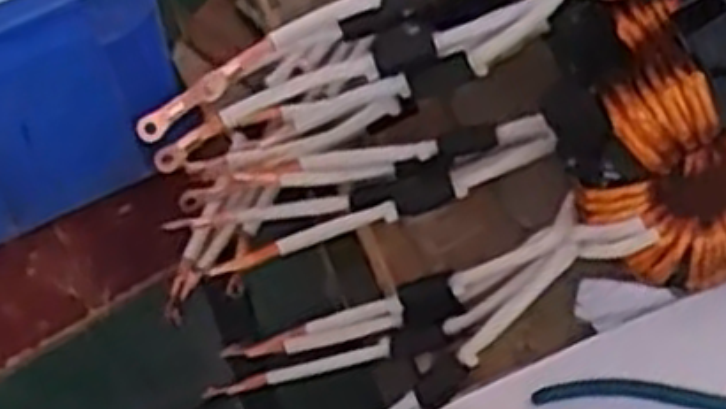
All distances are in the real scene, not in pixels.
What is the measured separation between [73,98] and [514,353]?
0.298 m

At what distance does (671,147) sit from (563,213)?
0.209 feet

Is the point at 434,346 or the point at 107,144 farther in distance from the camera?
the point at 107,144

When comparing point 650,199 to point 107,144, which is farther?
point 107,144

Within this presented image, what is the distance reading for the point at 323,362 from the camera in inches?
26.11

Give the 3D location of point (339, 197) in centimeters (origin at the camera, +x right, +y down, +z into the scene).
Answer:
(-1.3, -0.4, 64.9)

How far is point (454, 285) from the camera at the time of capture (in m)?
0.629

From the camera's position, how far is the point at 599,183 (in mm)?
604

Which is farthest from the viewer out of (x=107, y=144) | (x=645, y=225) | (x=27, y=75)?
(x=107, y=144)

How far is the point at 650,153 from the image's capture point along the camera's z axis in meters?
0.596

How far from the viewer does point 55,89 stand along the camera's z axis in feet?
2.325

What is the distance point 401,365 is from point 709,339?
0.159 m

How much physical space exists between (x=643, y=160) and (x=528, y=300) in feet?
0.296

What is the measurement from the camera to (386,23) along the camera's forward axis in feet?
1.986

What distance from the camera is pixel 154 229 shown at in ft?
2.678

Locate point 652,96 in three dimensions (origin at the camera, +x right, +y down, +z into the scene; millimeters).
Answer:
(138, -51, 585)

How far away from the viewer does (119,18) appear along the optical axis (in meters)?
0.679

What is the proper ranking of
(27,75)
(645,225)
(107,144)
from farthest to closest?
(107,144)
(27,75)
(645,225)

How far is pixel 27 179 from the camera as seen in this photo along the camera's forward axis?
0.764 metres

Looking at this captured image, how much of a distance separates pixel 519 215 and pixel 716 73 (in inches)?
5.29

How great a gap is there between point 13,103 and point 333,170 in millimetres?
197

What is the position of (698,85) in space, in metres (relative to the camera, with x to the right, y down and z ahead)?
(0.159, -0.056, 0.581)
